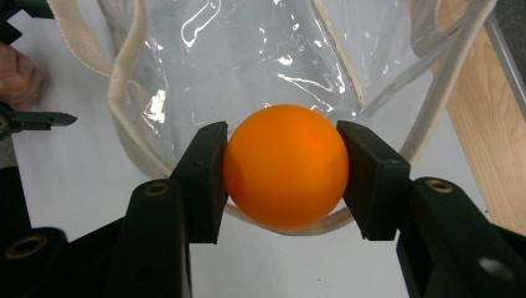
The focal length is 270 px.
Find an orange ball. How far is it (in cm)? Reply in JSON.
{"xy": [285, 162], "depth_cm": 8.4}
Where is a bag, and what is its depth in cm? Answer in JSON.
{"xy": [359, 58], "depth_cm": 31.6}
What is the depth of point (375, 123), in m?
0.312
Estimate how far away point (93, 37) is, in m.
0.174
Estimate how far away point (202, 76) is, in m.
0.321
